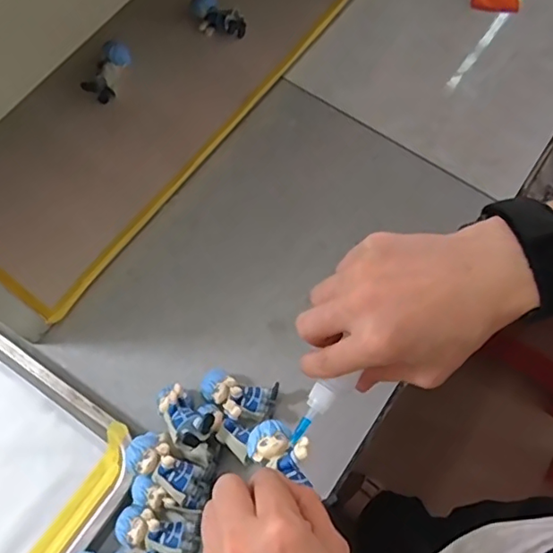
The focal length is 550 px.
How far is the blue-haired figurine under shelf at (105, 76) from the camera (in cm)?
55.1
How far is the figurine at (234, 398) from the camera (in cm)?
44.7
